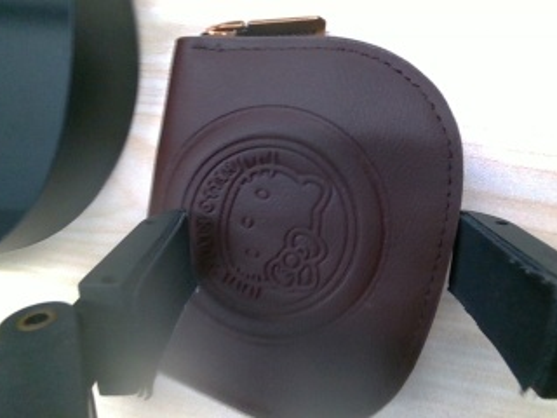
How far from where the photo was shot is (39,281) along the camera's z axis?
6.01 inches

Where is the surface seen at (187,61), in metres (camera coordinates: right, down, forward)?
(-0.025, -0.040, 0.103)

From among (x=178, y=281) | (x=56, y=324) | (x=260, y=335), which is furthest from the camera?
(x=260, y=335)

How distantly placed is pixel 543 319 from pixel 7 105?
6.95 inches

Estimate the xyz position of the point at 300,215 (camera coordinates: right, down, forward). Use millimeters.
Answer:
(6, 2, 100)

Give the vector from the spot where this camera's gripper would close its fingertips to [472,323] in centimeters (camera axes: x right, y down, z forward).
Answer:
(5.2, 3.1, 0.8)

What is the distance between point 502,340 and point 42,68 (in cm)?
16.4

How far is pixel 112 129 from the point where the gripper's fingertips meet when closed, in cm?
7.6

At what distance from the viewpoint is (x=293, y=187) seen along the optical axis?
0.10m

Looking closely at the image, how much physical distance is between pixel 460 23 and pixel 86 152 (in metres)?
0.12

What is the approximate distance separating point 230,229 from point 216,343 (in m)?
0.03

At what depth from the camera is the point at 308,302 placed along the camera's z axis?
0.10 meters

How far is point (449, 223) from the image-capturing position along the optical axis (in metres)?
0.09

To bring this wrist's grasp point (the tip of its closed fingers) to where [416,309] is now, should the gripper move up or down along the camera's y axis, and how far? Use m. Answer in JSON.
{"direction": "down", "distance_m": 0.020}

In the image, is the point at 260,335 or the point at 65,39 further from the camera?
the point at 65,39

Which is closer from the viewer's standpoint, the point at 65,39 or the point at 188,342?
the point at 188,342

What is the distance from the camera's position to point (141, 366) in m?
0.07

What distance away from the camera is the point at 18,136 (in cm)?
14.4

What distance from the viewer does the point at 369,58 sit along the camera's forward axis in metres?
0.09

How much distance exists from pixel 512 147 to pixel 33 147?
6.50 inches

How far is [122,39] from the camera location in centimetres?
12.2

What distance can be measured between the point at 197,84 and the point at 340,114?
0.129ft

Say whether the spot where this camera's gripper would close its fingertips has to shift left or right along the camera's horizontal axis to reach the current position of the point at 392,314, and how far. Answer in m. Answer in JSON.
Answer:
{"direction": "right", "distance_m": 0.019}

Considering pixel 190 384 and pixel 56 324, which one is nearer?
pixel 56 324

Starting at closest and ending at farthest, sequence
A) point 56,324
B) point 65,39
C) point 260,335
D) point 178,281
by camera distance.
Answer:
point 56,324, point 178,281, point 260,335, point 65,39

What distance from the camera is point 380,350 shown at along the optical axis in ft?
0.33

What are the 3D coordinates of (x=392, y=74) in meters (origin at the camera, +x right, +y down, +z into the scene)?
(0.028, -0.033, 0.092)
